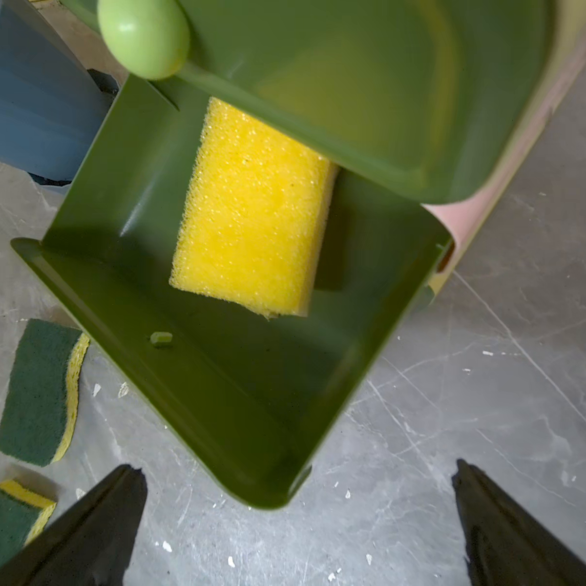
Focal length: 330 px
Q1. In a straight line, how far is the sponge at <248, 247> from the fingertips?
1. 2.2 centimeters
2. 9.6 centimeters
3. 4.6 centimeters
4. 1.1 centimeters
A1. 2

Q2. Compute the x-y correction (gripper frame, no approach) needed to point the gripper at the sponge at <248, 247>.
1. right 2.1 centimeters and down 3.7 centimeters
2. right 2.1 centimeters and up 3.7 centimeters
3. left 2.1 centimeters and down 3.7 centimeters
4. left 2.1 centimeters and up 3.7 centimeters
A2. 4

